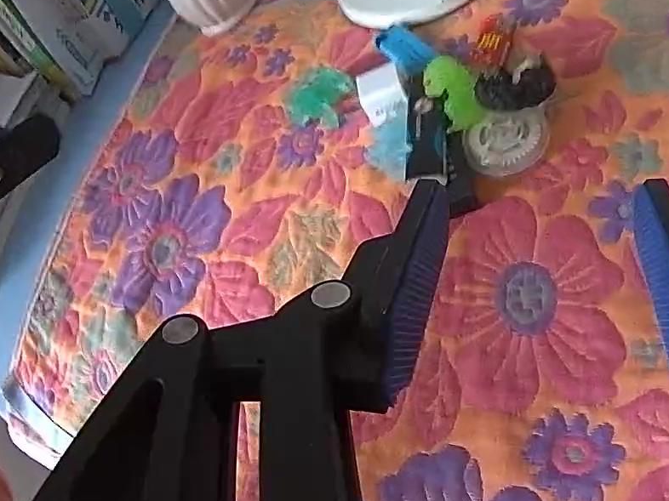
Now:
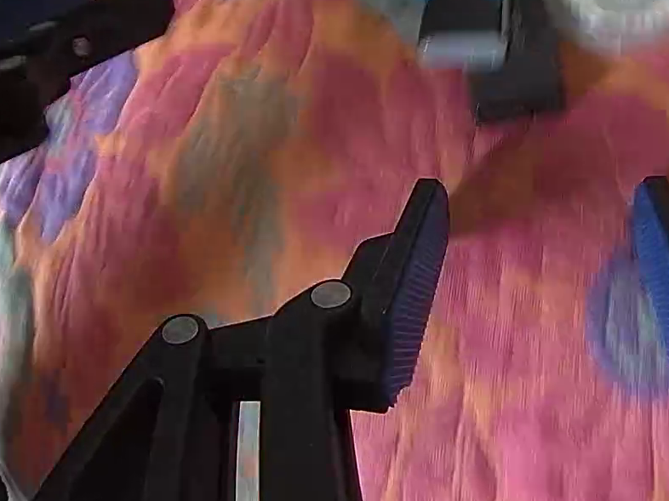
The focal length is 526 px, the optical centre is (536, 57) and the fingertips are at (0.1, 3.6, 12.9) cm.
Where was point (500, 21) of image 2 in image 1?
[443, 168]
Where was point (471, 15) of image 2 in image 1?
[430, 166]
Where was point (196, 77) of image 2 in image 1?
[274, 215]
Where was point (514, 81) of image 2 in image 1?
[453, 194]
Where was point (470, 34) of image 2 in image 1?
[430, 176]
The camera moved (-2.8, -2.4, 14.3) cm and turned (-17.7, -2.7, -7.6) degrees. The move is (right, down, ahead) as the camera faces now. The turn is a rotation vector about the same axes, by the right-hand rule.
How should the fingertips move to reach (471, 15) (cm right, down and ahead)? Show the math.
Same point in image 1: (430, 166)
Lens distortion: too large to triangulate
Depth by eye ~ 12.9 cm
Right of the camera = (x - centre x) * depth / focal length = (471 - 536) * 12.9 / 526 = -1.6 cm
Down from the camera = (y - centre y) * depth / focal length = (15 - 57) * 12.9 / 526 = -1.0 cm
From the fingertips = (right, down, depth) - fingertips = (-1.6, -1.0, 12.9) - (0.1, 3.6, 12.9) = (-1.7, -4.6, 0.0) cm
Between the fingers? no
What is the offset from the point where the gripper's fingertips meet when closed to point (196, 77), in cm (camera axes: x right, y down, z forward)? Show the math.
Same point in image 1: (274, 215)
Lens distortion: significant, but it mostly cancels in the depth
With the camera's turn undone = (274, 215) rotated by (17.7, 2.7, 7.6) degrees = (305, 15)
Parallax in x = 305 - 196 = 109 px
Pixels from centre = 305 - 536 = -231 px
Depth = (focal length * move right - pixels from centre * move ahead) / parallax = (526 * (-2.8) - (-231) * 14.3) / 109 = (-1472.8 - (-3303.3)) / 109 = 1830.5 / 109 = 16.8 cm
Right of the camera ~ -12.8 cm
Down from the camera ~ 0.7 cm
From the fingertips = (right, down, depth) - fingertips = (-12.8, 0.7, 16.8) - (0.1, 3.6, 12.9) = (-12.9, -2.9, 3.9) cm
Between the fingers? no
